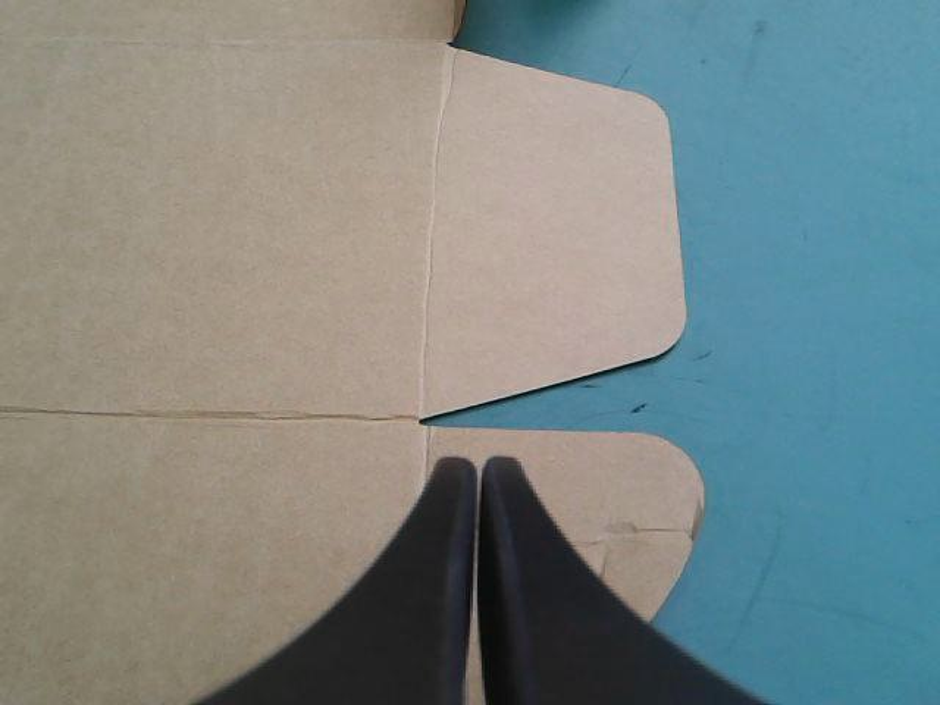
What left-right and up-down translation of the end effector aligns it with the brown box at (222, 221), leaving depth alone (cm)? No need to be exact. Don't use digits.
Left by ten centimetres, up by one centimetre

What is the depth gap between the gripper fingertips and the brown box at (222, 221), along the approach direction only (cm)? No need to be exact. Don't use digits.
Nineteen centimetres

